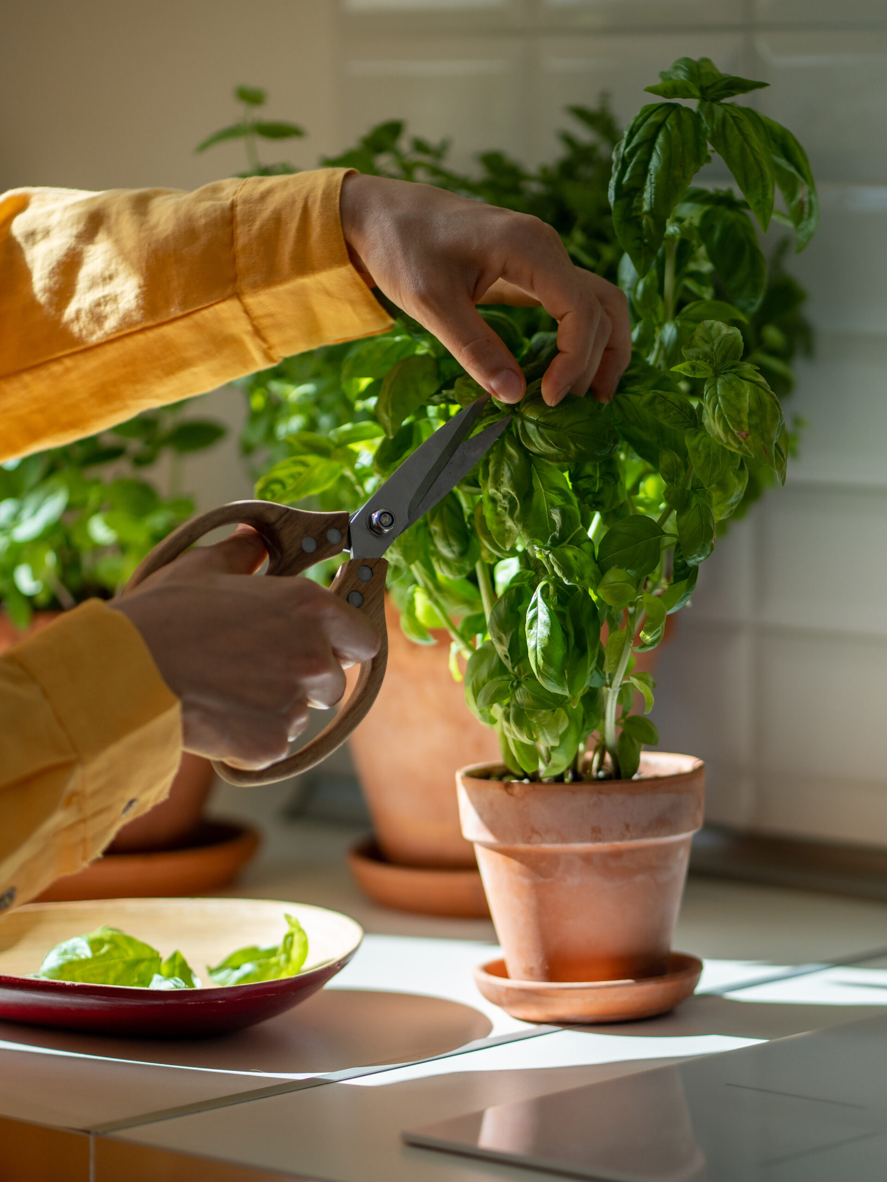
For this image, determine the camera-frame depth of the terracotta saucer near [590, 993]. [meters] 1.036 m.
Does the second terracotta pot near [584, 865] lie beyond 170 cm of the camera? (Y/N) N.
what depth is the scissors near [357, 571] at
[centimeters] 94.5 cm.
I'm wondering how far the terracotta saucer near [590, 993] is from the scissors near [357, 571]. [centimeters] 24.3 cm.
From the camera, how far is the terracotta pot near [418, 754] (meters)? 1.294 m.
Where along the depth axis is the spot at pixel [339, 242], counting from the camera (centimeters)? 101.7 cm.
